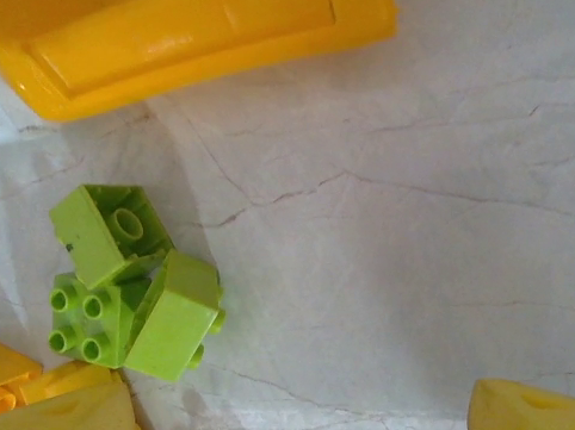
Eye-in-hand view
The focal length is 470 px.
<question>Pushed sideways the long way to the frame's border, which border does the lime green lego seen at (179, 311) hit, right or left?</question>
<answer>right</answer>
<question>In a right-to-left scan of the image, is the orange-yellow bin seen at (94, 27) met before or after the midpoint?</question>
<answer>after</answer>
